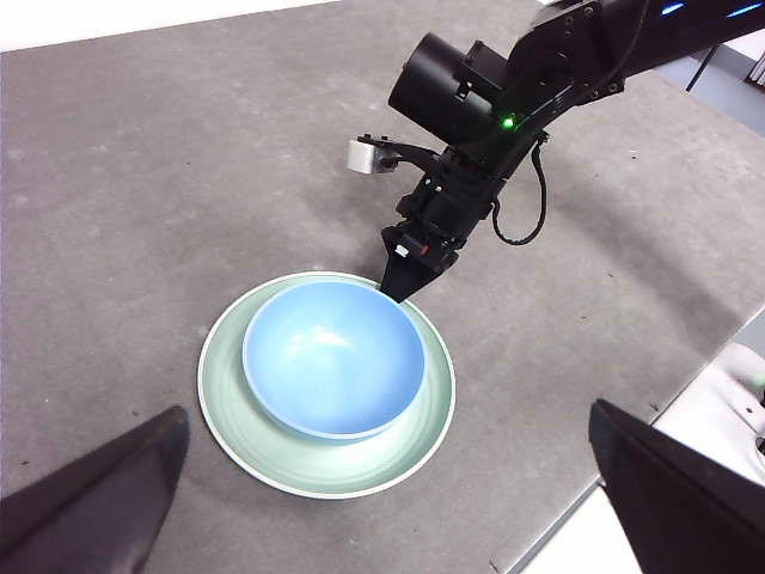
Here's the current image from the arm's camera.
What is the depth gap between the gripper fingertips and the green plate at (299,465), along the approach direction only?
Still 0.218 m.

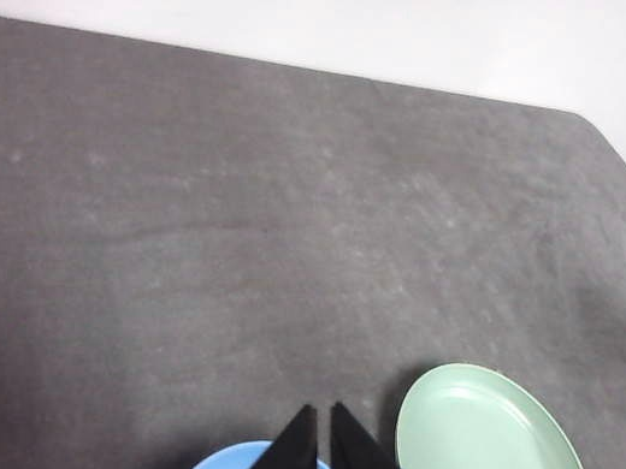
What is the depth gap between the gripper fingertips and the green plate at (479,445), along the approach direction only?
Still 0.308 m.

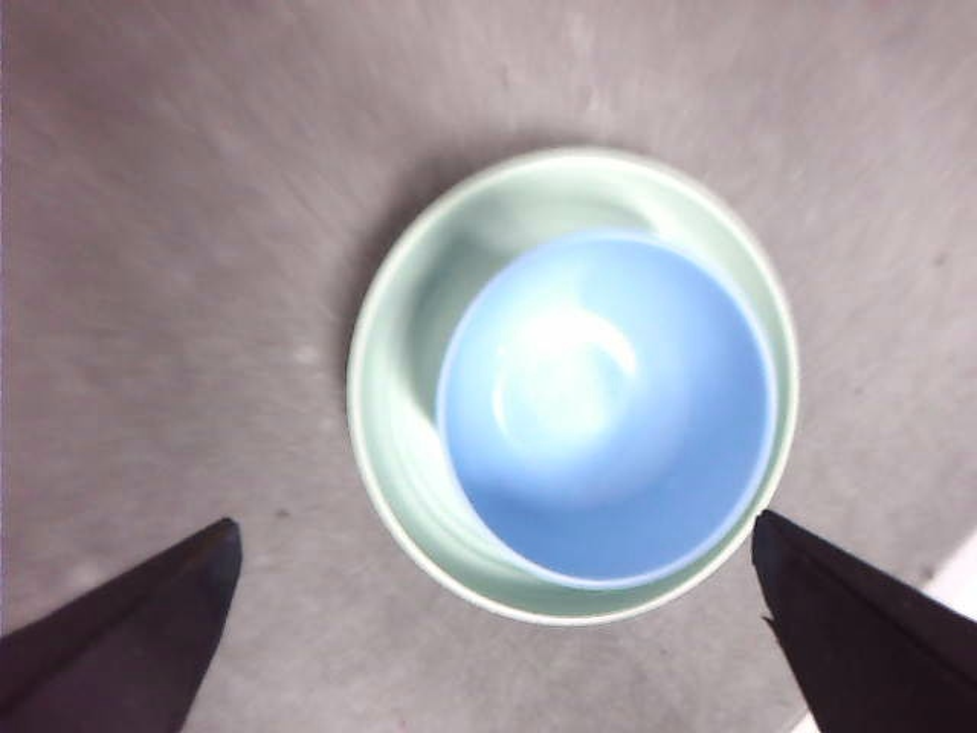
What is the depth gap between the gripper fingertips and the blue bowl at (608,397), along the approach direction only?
Still 0.191 m.

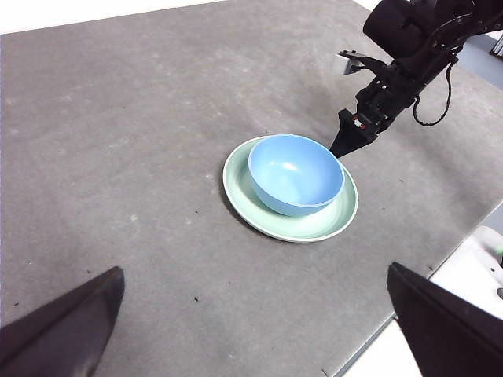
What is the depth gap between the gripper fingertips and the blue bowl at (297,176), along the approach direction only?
Still 0.410 m.

